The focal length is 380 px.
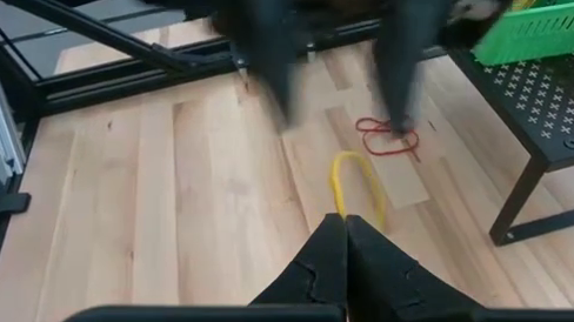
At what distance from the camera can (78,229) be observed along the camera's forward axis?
439 mm

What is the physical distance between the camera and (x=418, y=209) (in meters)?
0.391

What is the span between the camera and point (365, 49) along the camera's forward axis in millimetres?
584

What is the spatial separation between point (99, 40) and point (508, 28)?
0.481 metres

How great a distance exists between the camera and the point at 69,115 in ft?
1.891

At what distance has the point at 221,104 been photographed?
548 mm

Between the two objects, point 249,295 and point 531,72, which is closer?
point 531,72

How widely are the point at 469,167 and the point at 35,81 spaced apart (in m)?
0.627

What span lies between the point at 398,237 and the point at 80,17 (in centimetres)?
47.0

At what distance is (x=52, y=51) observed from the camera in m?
0.696

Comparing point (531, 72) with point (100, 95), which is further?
point (100, 95)

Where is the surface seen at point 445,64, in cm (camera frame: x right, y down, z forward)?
(22.9, -14.0, 53.7)

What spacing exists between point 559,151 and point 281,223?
0.259 m

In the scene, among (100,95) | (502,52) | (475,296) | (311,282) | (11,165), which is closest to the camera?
(311,282)

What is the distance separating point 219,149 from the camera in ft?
1.606

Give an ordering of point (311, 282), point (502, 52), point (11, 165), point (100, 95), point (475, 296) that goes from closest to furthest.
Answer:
point (311, 282) → point (502, 52) → point (475, 296) → point (11, 165) → point (100, 95)

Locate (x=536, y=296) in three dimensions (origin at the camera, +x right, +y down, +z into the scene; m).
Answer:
(0.220, 0.120, 0.318)

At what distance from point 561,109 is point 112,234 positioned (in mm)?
444

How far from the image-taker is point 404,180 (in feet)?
1.372

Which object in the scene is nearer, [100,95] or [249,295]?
[249,295]

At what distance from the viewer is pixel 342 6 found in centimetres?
18.9

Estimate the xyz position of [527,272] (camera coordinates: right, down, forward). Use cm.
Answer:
(22.1, 10.2, 33.3)

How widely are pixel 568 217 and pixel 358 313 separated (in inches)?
15.11
